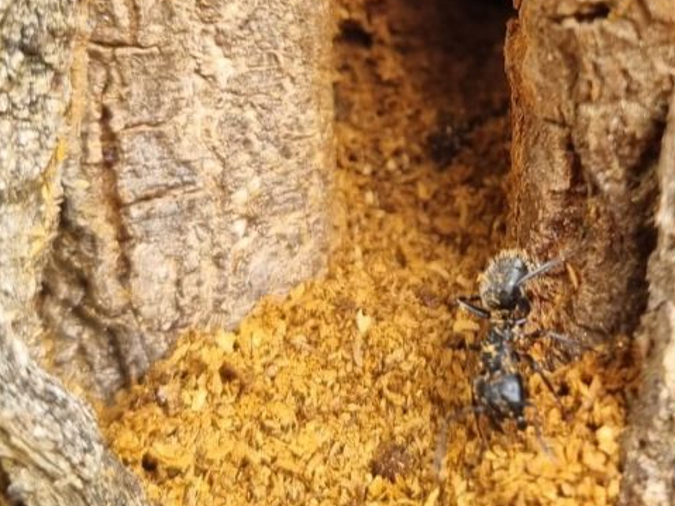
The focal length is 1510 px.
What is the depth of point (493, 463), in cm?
8.4
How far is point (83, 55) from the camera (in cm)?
8.7
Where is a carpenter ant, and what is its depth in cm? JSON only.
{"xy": [503, 336], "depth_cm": 8.6}
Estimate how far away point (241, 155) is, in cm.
9.3
